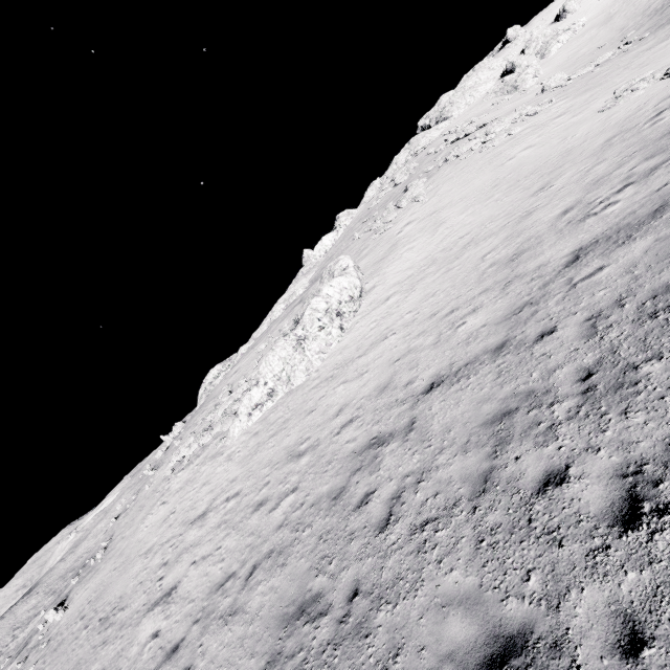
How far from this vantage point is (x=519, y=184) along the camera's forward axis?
62.5 feet

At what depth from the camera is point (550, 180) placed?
17000 millimetres

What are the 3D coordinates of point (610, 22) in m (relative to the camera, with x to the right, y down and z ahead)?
(42.43, -48.07, 51.53)

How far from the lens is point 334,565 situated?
22.7 ft

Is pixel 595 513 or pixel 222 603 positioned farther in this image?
pixel 222 603

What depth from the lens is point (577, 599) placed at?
12.3 feet

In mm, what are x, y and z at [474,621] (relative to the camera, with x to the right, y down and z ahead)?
(1797, 3683, 4309)

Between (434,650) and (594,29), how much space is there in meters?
83.5

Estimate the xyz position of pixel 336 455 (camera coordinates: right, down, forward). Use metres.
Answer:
(0.05, 3.76, 10.41)

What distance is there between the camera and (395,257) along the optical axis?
2303 cm

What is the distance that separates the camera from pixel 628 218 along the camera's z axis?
9.90m

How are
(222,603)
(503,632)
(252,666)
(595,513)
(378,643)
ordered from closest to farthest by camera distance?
(503,632)
(595,513)
(378,643)
(252,666)
(222,603)

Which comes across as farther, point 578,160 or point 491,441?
point 578,160

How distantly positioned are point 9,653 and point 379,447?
260 ft

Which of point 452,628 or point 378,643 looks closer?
point 452,628

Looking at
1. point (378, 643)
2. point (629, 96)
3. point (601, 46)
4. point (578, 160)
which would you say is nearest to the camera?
point (378, 643)

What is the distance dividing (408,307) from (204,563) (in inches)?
508

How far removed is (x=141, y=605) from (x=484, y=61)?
358 ft

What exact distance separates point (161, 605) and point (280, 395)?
956cm

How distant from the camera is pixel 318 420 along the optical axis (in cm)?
1338

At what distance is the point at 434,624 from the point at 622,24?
74.8 metres

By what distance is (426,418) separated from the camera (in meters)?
8.72

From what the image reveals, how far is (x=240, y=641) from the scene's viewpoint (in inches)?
283
